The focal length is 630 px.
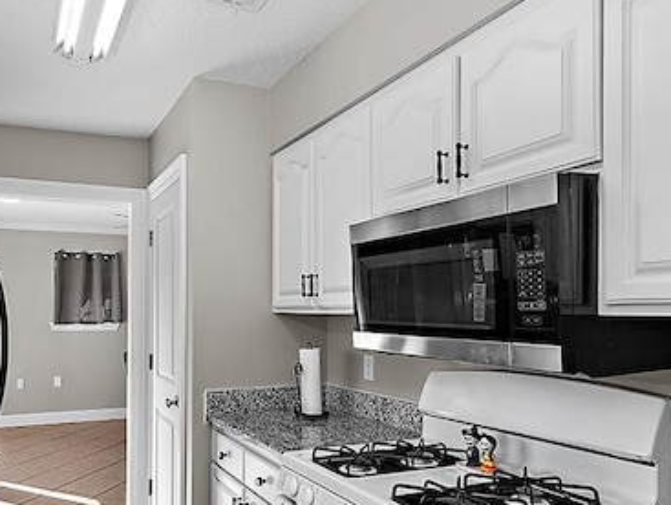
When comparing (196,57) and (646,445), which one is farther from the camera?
(196,57)

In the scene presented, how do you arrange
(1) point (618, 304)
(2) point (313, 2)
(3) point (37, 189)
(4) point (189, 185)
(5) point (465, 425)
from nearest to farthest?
1. (1) point (618, 304)
2. (5) point (465, 425)
3. (2) point (313, 2)
4. (4) point (189, 185)
5. (3) point (37, 189)

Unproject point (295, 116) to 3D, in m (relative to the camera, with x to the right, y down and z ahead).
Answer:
(-0.19, -0.59, 2.85)

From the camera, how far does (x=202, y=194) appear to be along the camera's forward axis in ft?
9.32

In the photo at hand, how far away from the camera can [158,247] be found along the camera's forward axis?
11.4ft

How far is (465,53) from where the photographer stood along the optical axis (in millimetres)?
1874

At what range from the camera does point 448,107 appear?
6.25ft

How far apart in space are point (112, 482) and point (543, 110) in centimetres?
439

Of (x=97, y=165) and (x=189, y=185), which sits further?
(x=97, y=165)

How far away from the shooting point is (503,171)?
1695mm

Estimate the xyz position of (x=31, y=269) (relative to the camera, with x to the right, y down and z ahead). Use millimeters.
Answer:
(-3514, 197, 6932)

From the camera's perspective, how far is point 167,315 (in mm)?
3180

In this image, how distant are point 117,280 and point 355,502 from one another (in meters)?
6.42

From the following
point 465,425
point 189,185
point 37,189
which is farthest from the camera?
point 37,189

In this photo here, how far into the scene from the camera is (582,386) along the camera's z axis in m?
1.67

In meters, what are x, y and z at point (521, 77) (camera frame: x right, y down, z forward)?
(0.45, -0.42, 1.67)

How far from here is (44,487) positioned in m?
4.46

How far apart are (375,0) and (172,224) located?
147 centimetres

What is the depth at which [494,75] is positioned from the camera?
69.0 inches

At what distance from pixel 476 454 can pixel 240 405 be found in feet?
4.24

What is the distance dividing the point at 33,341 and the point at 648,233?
6.94 m

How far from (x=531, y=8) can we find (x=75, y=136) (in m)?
2.80

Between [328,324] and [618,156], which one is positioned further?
[328,324]
